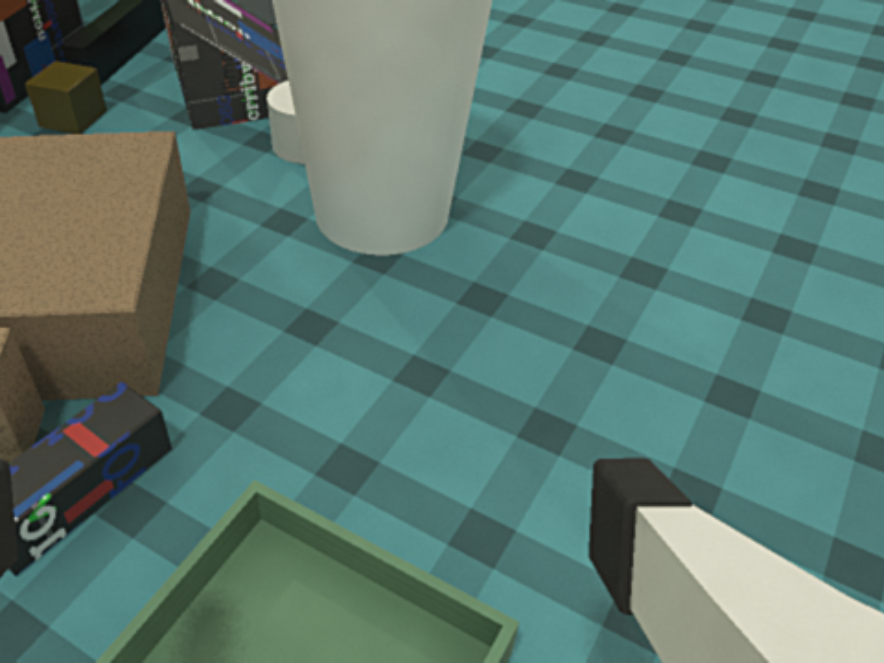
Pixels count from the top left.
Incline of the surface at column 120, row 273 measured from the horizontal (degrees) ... 0
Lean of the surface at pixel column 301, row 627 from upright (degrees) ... 90
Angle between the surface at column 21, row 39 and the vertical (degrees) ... 0
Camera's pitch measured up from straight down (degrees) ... 46
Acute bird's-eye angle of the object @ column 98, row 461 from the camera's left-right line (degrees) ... 54
